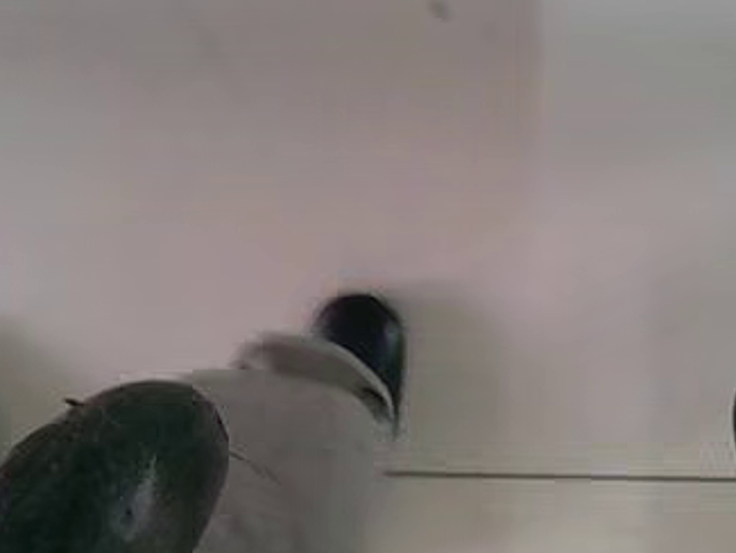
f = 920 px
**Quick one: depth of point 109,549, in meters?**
Its depth is about 0.074 m.

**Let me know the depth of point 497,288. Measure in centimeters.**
About 63.6 cm from the camera.

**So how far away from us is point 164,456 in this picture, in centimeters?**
Roughly 8.6 cm.

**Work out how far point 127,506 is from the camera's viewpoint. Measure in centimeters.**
Its depth is about 7.8 cm.

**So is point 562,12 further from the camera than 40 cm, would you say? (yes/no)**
Yes.

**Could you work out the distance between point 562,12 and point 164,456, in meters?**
It's about 0.602 m.

